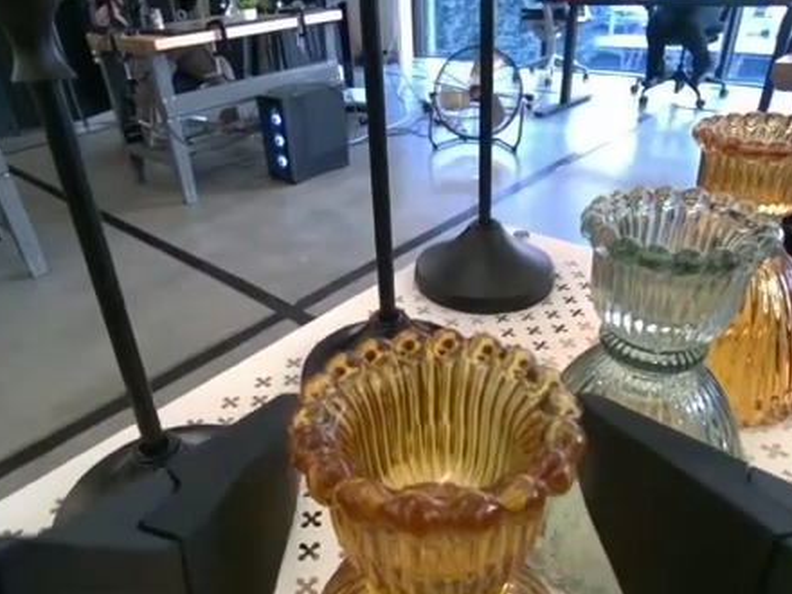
the amber holder at x=765, y=148 side-to-side offset from the jaws (centimeters; positive means right)	10.6
the black candle stick holder at x=42, y=80 left-right offset from the jaws (centimeters; count right as positive)	-7.9
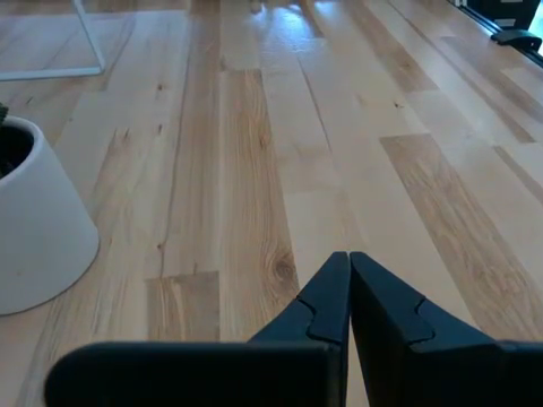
the plant pot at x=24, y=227 side-to-side offset from the jaws (centimeters; positive means right)	-14.7
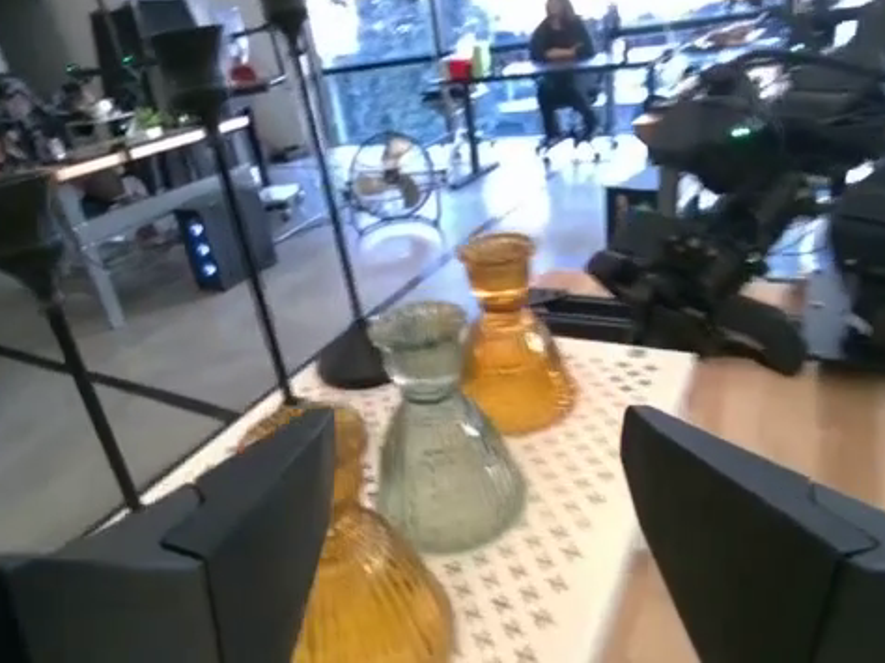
the black candle stick holder at x=2, y=206 side-to-side offset from the jaws (centimeters; use signs: + is right)	-15.0
